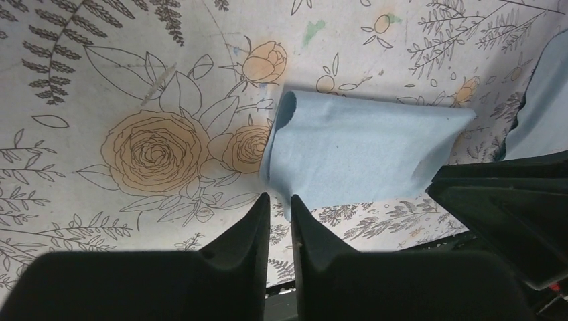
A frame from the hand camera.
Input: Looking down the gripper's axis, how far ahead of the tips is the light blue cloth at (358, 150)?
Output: 3.0 centimeters
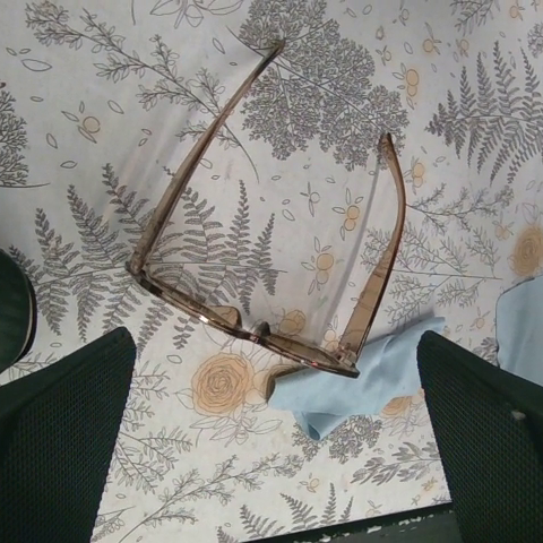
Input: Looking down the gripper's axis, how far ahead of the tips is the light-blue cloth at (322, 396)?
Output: 6.6 centimeters
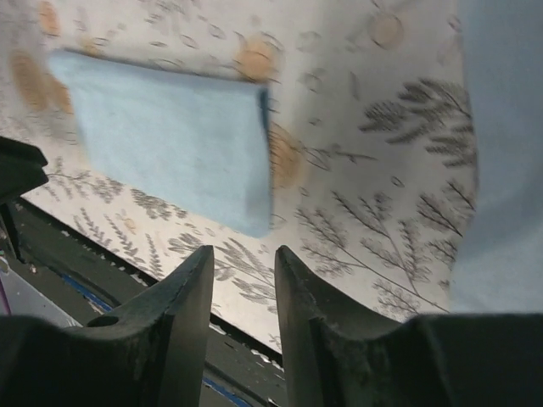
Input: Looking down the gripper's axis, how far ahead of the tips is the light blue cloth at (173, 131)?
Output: 6.2 centimeters
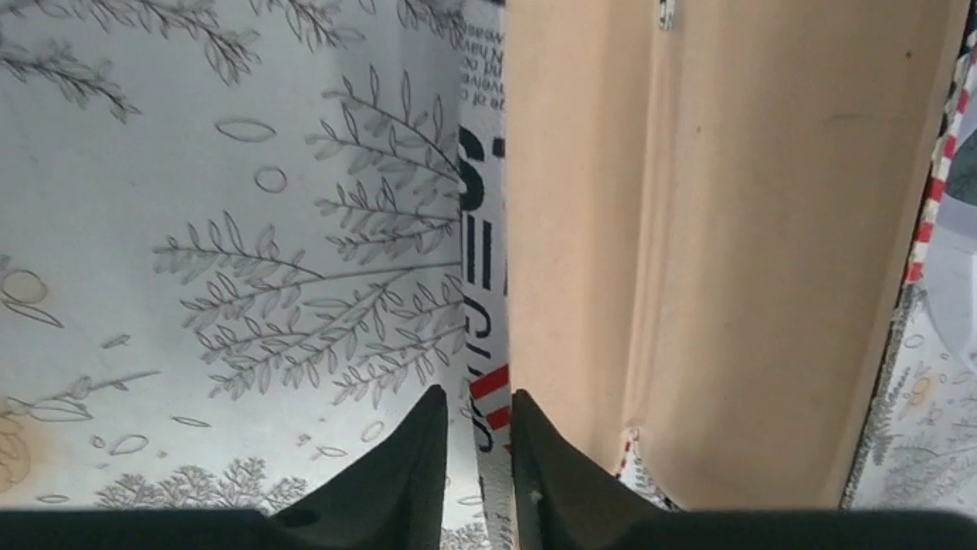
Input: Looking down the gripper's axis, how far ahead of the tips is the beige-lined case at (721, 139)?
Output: 5.1 centimeters
